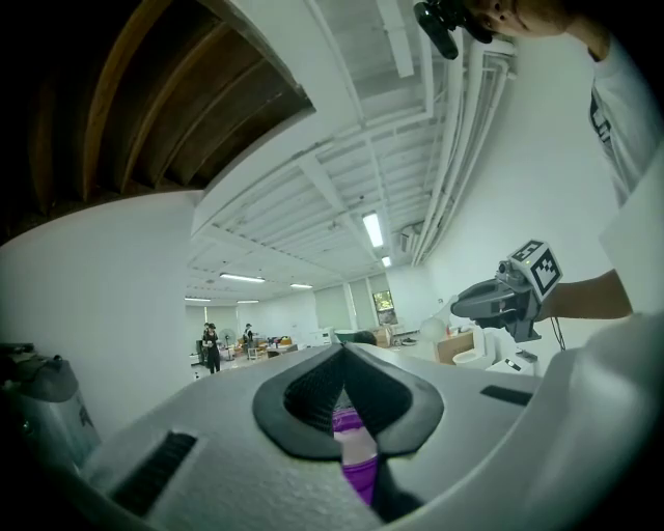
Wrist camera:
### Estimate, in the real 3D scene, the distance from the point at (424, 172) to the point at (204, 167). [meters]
2.38

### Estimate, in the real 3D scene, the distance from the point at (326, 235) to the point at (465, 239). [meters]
2.40

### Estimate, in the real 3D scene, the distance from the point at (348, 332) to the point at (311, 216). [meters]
4.12

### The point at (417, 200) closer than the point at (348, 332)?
Yes

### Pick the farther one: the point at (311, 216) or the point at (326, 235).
point at (326, 235)

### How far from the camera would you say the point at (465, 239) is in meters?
2.10

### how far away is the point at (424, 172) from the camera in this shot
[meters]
1.67

